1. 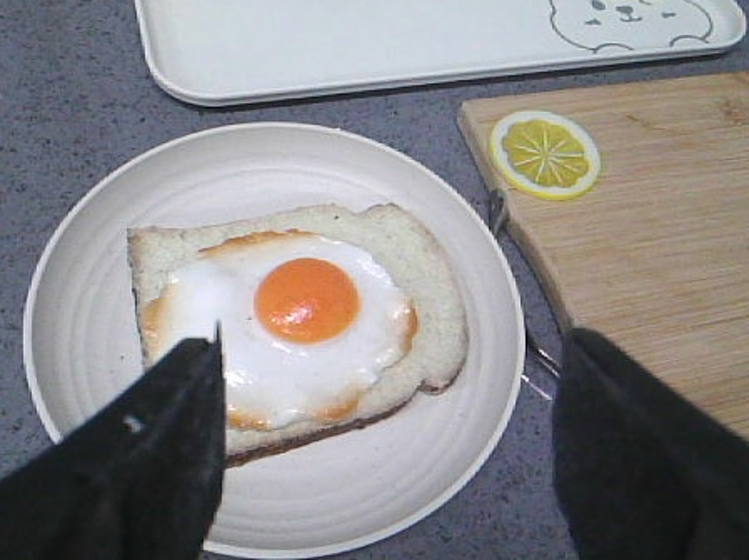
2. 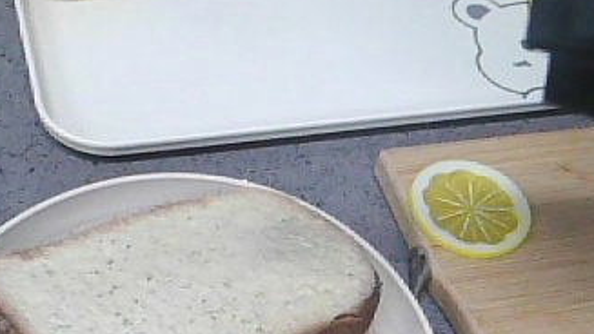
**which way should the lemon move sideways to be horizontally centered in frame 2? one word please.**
Left.

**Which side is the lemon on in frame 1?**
Right.

